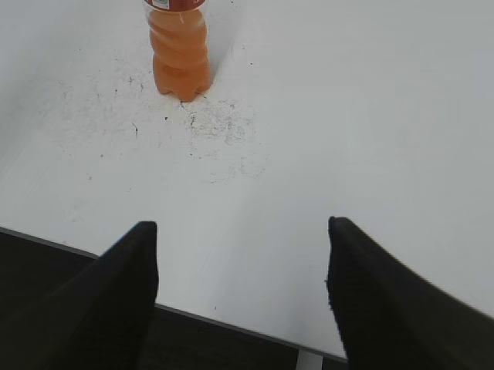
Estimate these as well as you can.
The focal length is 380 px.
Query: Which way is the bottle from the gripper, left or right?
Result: left
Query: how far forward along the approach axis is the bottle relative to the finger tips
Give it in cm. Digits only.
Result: 26.9
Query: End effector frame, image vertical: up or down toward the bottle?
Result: up
